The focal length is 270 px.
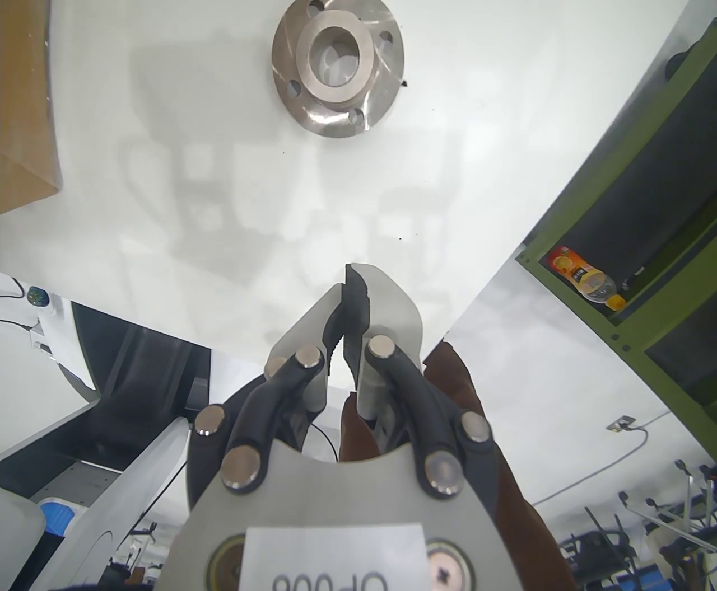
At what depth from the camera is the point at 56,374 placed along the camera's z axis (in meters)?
1.209

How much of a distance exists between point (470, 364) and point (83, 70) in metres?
1.205

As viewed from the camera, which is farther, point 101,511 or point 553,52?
point 101,511

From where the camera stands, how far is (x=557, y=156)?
5.00 inches

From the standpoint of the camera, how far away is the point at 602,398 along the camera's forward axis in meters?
1.123

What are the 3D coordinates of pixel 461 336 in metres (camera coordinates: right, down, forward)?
(0.421, 0.188, 0.991)

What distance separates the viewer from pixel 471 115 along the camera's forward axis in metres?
0.121

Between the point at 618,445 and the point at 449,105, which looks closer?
the point at 449,105

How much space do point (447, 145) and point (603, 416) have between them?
173.2 cm

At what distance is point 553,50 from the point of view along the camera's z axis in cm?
10.5

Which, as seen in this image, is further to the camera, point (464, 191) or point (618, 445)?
point (618, 445)

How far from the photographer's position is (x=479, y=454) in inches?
2.49

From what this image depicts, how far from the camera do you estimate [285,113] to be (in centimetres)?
12.6

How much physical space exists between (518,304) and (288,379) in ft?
3.356

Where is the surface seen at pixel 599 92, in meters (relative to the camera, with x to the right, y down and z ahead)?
(0.116, -0.089, 0.111)

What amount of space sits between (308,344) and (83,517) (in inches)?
21.07

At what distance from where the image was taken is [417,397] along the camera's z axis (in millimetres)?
73

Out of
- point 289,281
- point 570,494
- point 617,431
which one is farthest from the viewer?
point 570,494

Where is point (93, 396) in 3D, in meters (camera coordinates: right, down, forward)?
(-0.703, 0.306, 0.706)

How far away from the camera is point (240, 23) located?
0.355 feet

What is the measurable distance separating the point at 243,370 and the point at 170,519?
2.772m

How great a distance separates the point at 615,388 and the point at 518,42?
1.579 metres

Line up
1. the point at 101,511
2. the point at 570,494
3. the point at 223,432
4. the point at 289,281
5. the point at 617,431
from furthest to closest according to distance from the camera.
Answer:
the point at 570,494 → the point at 617,431 → the point at 101,511 → the point at 289,281 → the point at 223,432
